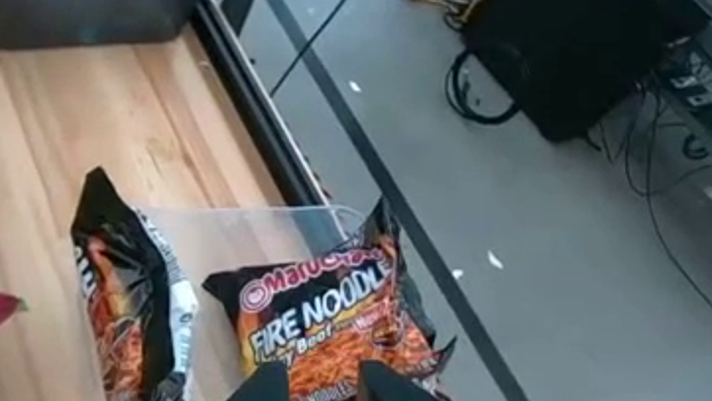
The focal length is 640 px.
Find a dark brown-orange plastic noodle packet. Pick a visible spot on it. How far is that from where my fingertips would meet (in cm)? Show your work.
Where the fingertips would meet: pixel (333, 387), depth ≈ 10.9 cm
Dark brown-orange plastic noodle packet: pixel (327, 313), depth ≈ 37.9 cm
Ahead = object depth - fingertip depth = 37.9 - 10.9 = 27.0 cm
Right of the fingertips ≈ 2.2 cm
Down from the fingertips ≈ 0.2 cm
Straight-line distance = sqrt(ahead^2 + right^2 + down^2) = sqrt(27.0^2 + 2.2^2 + 0.2^2) = 27.1 cm
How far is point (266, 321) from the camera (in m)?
0.397
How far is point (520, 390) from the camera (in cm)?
169.3
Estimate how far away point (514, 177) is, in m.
2.196
